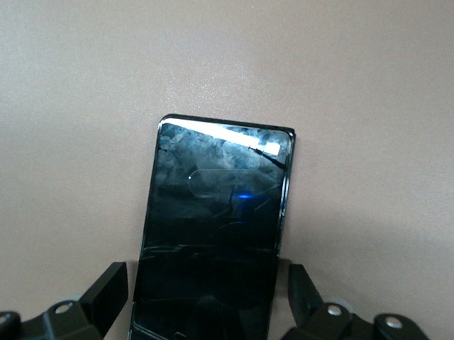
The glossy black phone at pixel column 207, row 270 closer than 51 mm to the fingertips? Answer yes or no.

Yes.

